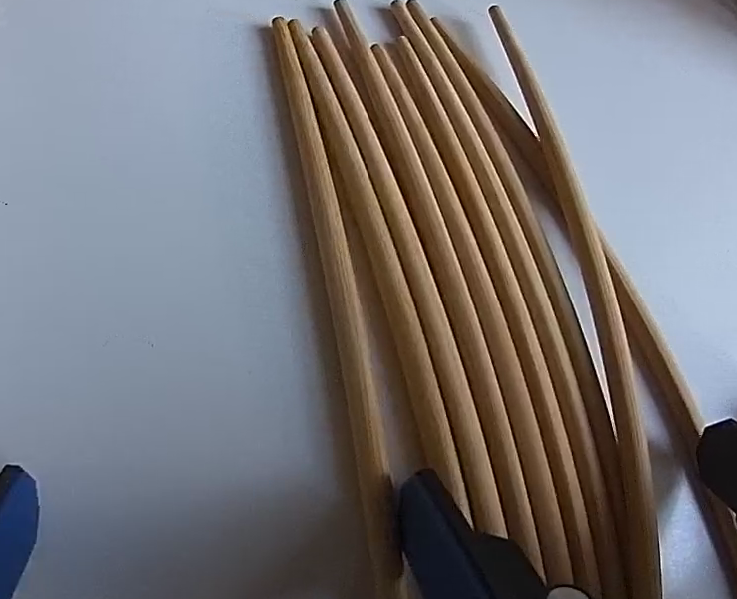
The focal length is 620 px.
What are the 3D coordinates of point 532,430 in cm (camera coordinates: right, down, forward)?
(3.8, 2.9, 13.4)

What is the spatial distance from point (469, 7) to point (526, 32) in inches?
0.86

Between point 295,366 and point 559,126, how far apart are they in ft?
0.38

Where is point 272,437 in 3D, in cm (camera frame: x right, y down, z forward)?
(-2.0, 2.9, 12.5)

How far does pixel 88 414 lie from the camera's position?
4.59 inches

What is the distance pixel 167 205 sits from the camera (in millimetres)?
140

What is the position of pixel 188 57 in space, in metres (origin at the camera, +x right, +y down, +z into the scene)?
(-0.049, -0.070, 0.160)

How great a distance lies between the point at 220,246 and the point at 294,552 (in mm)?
71

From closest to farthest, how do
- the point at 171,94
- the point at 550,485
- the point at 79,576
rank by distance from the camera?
the point at 79,576
the point at 550,485
the point at 171,94

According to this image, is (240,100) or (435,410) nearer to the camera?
(435,410)

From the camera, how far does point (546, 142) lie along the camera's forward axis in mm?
166

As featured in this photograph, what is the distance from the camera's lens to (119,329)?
125 mm

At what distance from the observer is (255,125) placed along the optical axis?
6.11 inches

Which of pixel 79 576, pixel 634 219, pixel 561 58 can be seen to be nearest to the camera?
pixel 79 576

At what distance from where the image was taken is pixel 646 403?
0.15 meters

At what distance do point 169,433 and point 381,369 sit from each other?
0.158 feet

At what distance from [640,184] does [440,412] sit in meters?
0.11

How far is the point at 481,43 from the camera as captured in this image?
0.624 ft

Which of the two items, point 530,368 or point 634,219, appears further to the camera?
point 634,219

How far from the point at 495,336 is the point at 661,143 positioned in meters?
0.11

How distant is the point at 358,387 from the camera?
0.429 ft

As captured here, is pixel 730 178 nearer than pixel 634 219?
No

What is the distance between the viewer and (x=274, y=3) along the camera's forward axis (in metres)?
0.18
